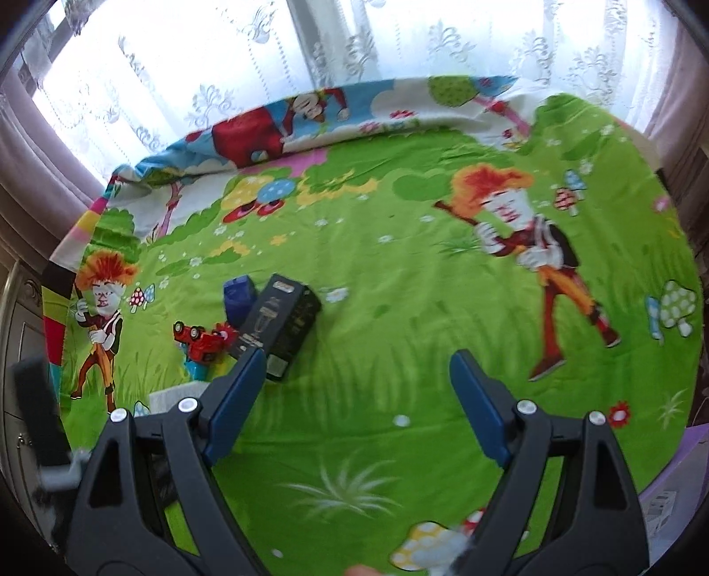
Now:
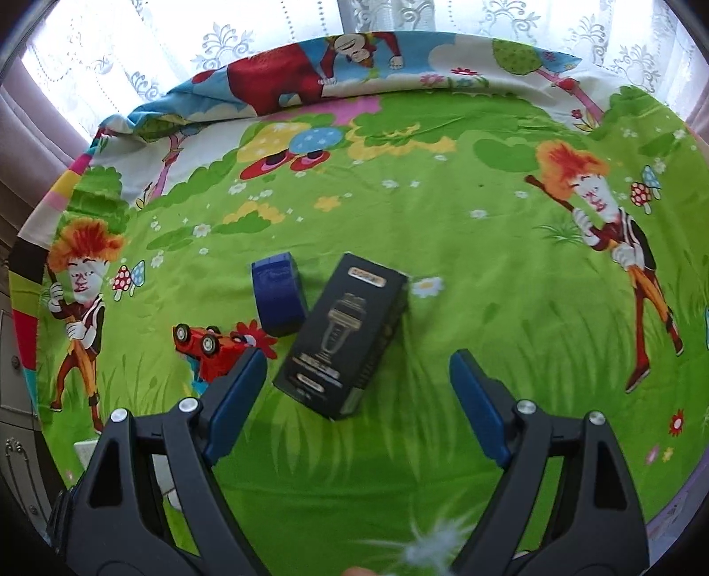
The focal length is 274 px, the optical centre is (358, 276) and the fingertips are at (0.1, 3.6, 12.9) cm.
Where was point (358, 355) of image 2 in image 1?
[273, 335]
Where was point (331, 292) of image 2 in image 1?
[263, 297]
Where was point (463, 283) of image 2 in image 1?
[362, 291]
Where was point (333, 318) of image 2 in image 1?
[262, 312]
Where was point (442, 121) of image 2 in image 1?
[373, 164]
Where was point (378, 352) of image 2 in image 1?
[295, 336]
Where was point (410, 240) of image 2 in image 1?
[330, 263]
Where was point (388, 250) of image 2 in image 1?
[311, 271]
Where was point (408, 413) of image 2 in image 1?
[318, 382]
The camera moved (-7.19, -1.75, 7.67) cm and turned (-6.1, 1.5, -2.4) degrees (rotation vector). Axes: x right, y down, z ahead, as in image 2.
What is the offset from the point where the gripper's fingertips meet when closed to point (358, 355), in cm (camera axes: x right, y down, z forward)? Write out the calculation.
In image 1: (273, 335)
Lens distortion: small
Corrected for the turn = (273, 335) rotated by (6.1, -1.5, 2.4) degrees = (265, 302)
Parallax in x = 265 − 358 = -93 px
Pixels from centre = 265 − 358 = -93 px
Depth = (focal length × move right − pixels from centre × move ahead) ÷ parallax = (274 × (-7.19) − (-93) × 7.67) ÷ (-93) = (-1970.06 − (-713.31)) ÷ (-93) = -1256.75 ÷ (-93) = 13.5 cm
Right of the camera = (x − centre x) × depth ÷ focal length = (358 − 358) × 13.5 ÷ 274 = 0.0 cm
Down from the camera = (y − centre y) × depth ÷ focal length = (355 − 276) × 13.5 ÷ 274 = 3.9 cm
Offset = (right, down, depth) − fingertips = (0.0, 3.9, 13.5) − (0.1, 3.6, 12.9) = (-0.1, 0.3, 0.6) cm
Would the fingertips close on that exact spot? yes
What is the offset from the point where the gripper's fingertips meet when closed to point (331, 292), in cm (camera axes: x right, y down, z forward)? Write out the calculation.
In image 1: (263, 297)
Lens distortion: too large to triangulate
Depth by eye ≈ 14.1 cm
Right of the camera = (x − centre x) × depth ÷ focal length = (331 − 358) × 14.1 ÷ 274 = -1.4 cm
Down from the camera = (y − centre y) × depth ÷ focal length = (292 − 276) × 14.1 ÷ 274 = 0.8 cm
Offset = (right, down, depth) − fingertips = (-1.4, 0.8, 14.1) − (0.1, 3.6, 12.9) = (-1.5, -2.8, 1.2) cm
Would the fingertips close on that exact spot? no
